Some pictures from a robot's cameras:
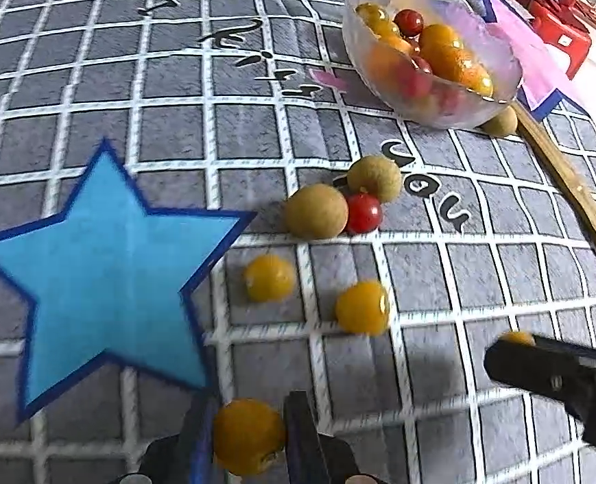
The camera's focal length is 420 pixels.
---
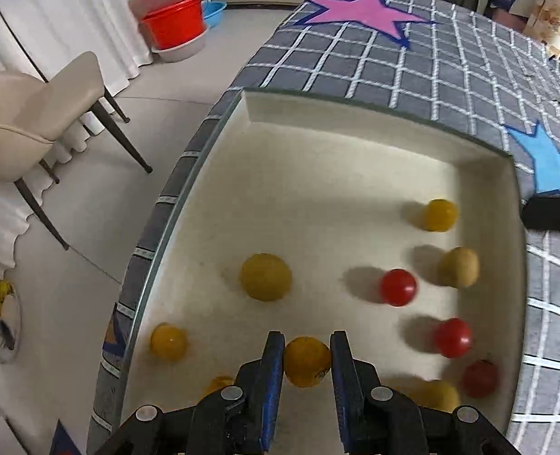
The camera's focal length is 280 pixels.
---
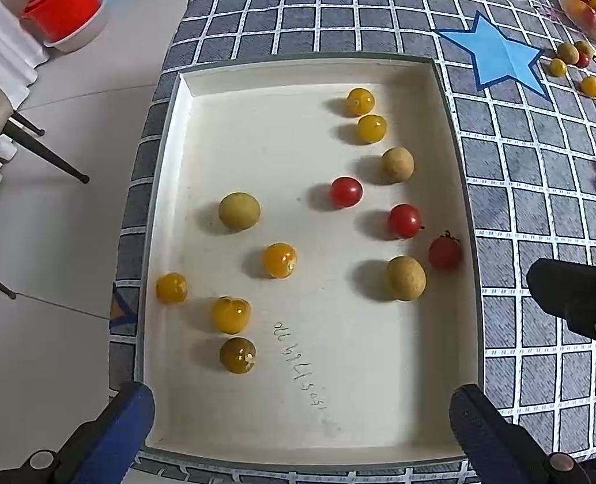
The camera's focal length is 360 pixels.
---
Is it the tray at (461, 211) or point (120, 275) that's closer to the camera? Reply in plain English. In the comparison between the tray at (461, 211) and point (120, 275), the closer to the camera is the tray at (461, 211).
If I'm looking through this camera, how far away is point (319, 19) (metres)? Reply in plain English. Relative to the camera, point (319, 19) sits at a depth of 0.315 m.
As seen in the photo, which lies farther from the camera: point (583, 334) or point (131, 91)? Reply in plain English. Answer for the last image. Checking point (583, 334) against point (131, 91), the farther from the camera turns out to be point (131, 91).
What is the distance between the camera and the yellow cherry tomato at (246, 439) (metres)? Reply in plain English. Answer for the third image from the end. The z-distance from the camera to the yellow cherry tomato at (246, 439) is 0.103 m.
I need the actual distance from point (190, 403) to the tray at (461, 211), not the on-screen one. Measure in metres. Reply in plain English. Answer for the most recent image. Measured in 3D, the distance from point (190, 403) to the tray at (461, 211) is 0.220 m.
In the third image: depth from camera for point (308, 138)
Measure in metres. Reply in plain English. Along the camera's viewing axis, point (308, 138) is 0.266 m out.
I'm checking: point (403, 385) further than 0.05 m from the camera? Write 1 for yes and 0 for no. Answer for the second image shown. 1
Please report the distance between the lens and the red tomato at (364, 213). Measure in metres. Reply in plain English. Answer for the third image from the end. The picture puts the red tomato at (364, 213) at a depth of 0.195 m.
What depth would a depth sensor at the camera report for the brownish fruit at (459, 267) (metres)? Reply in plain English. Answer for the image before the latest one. In camera coordinates, the brownish fruit at (459, 267) has a depth of 0.132 m.
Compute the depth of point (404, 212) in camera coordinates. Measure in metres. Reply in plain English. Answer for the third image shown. The depth of point (404, 212) is 0.221 m.
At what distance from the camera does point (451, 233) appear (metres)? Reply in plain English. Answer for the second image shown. The camera sees point (451, 233) at a depth of 0.162 m.
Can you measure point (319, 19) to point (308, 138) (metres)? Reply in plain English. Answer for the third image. Between point (319, 19) and point (308, 138), the distance is 0.160 m.
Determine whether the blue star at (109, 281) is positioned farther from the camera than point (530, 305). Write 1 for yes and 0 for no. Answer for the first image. 0
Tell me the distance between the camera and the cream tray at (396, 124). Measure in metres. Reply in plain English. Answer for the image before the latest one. Along the camera's viewing axis, the cream tray at (396, 124) is 0.179 m out.
